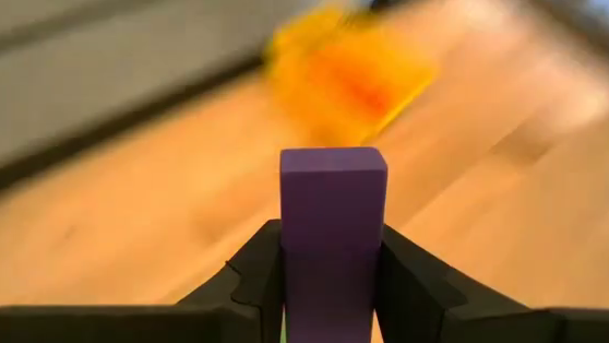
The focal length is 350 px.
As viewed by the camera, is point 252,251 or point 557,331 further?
point 252,251

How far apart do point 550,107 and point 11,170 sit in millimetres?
685

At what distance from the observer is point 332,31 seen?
494mm

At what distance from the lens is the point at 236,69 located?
451 mm

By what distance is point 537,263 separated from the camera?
39.3 cm

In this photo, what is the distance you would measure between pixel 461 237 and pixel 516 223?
0.08 m

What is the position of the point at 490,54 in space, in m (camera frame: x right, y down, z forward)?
(0.300, -0.189, 0.579)

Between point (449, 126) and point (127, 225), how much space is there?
15.94 inches

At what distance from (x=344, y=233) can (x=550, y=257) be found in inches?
16.57

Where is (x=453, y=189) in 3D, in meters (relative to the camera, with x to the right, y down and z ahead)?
(0.177, 0.022, 0.424)

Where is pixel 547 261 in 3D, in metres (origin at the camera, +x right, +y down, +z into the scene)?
(0.272, 0.101, 0.398)

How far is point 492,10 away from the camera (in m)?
0.65

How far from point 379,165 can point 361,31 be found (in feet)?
1.60

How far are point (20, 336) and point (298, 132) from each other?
391mm

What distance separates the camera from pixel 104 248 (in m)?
0.31

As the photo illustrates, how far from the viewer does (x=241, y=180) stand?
0.37 meters

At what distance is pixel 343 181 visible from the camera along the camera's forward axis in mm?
83

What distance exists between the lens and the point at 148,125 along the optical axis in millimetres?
381

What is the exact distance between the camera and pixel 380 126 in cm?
40.6

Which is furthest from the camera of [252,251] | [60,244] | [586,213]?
[586,213]

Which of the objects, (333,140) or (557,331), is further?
(333,140)

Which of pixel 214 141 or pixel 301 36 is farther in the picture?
pixel 301 36

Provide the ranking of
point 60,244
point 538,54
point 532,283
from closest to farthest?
point 60,244 < point 532,283 < point 538,54
